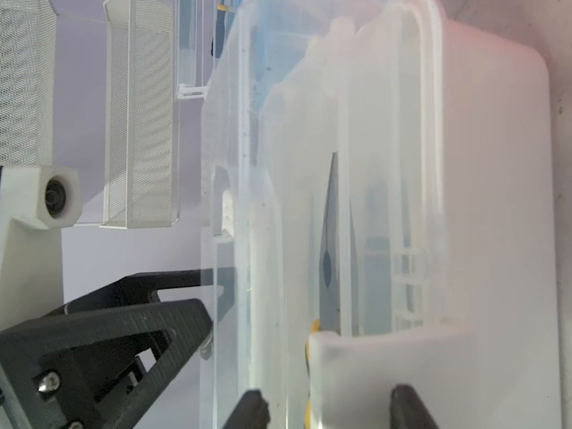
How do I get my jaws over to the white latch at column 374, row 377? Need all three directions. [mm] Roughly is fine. right by 12 millimetres, up by 10 millimetres, forward by 1 millimetre
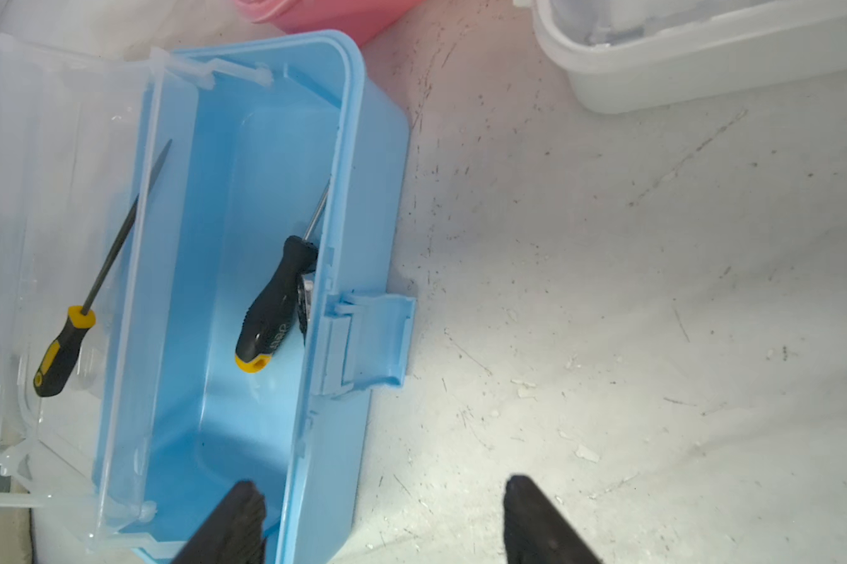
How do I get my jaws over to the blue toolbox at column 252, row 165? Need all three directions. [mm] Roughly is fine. left by 95 millimetres, up by 9 millimetres, forward by 243 millimetres
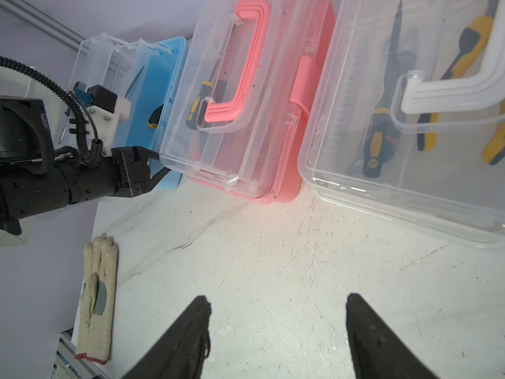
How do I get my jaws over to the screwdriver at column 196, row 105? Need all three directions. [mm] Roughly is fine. left by 98 millimetres, up by 55 millimetres, forward by 208 millimetres
